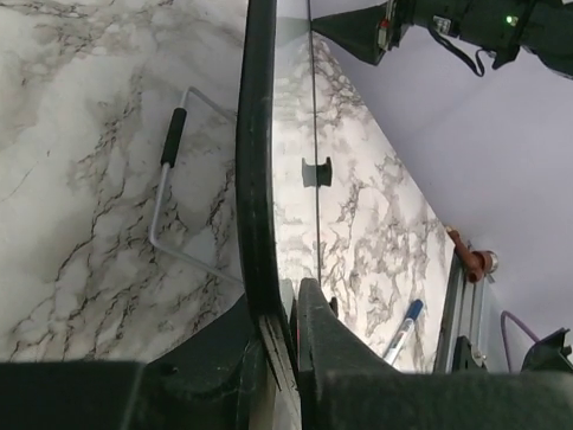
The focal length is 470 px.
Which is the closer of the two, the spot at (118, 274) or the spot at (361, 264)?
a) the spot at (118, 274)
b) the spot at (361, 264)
a
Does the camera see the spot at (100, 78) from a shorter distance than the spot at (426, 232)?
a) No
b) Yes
b
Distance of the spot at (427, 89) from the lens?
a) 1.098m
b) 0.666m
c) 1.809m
b
